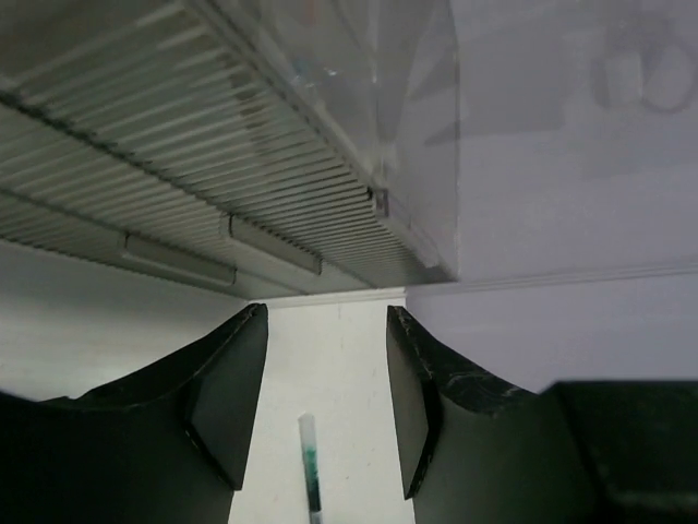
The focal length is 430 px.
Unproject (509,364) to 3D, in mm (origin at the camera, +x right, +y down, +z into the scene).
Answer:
(272, 157, 685)

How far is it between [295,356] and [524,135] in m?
0.417

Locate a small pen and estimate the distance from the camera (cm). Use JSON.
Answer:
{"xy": [312, 480], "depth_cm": 37.5}

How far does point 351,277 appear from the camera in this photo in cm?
24.4

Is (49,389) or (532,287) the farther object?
(532,287)

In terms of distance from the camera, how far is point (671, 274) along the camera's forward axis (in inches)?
24.49

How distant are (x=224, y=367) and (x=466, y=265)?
2.316ft

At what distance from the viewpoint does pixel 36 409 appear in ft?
0.136

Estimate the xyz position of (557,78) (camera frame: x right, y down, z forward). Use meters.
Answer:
(0.234, -0.202, 0.456)

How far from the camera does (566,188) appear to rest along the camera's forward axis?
2.235 feet

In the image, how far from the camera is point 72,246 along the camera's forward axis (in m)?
0.186

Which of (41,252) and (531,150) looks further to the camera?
(531,150)

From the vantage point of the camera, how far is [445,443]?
0.208 ft

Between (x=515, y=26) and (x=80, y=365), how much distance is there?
17.32 inches

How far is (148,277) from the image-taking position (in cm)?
24.4

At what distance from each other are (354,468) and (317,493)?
0.324 feet

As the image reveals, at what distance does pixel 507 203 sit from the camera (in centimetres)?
74.7

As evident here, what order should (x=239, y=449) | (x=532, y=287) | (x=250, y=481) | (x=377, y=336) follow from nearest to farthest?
(x=239, y=449) → (x=250, y=481) → (x=377, y=336) → (x=532, y=287)
